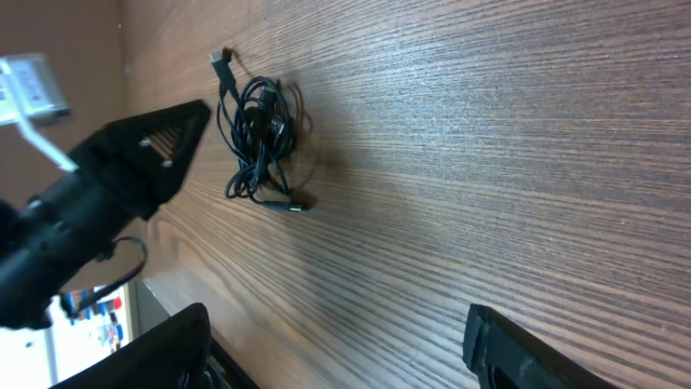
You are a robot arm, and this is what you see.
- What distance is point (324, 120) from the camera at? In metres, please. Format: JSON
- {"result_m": 0.272}
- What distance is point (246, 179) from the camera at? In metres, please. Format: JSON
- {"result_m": 0.341}
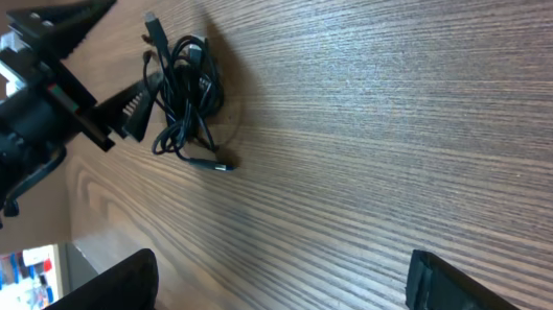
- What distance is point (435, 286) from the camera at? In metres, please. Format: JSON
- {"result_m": 0.081}
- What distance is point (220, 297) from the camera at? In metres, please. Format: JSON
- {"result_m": 0.347}
